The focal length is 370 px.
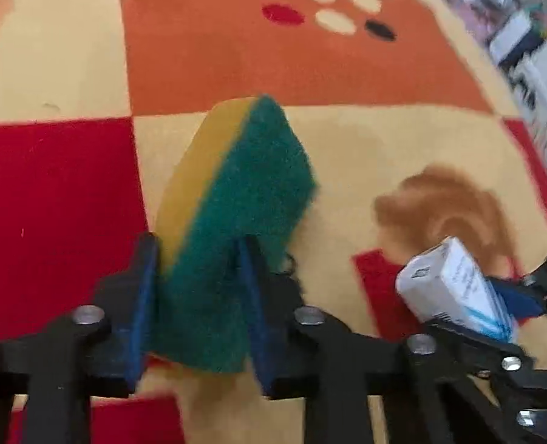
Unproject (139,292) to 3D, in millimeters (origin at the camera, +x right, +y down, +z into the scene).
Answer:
(-33, 19, 89)

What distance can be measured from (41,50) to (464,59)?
0.39 meters

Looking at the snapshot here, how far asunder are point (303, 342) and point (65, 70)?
18.4 cm

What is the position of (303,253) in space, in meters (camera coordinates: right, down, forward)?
(0.015, 0.015, 0.184)

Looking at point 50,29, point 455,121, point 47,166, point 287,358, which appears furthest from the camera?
point 455,121

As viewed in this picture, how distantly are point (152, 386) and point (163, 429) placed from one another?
1.9cm

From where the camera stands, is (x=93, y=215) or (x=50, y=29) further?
(x=50, y=29)

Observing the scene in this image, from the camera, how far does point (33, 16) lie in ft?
0.56

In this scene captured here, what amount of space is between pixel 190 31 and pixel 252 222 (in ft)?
0.49

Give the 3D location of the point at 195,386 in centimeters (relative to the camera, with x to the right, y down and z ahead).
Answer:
(-2.9, 6.9, 14.2)

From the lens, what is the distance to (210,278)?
0.12 meters

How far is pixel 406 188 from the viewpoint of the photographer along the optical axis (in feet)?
0.74

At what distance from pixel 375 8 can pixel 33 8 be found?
0.974 feet

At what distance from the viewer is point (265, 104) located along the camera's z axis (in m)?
0.13

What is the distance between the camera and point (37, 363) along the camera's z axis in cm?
6.0

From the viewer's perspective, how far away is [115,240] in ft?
0.49

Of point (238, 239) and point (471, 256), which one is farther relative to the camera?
point (471, 256)

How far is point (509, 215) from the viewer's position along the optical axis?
0.26m

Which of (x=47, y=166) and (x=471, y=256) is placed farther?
(x=471, y=256)

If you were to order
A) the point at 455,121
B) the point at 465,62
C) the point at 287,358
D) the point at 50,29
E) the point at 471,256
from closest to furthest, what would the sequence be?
the point at 287,358 < the point at 50,29 < the point at 471,256 < the point at 455,121 < the point at 465,62

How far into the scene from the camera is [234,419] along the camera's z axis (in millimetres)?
142

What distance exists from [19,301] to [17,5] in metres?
0.19

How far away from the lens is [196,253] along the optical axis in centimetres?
11.5
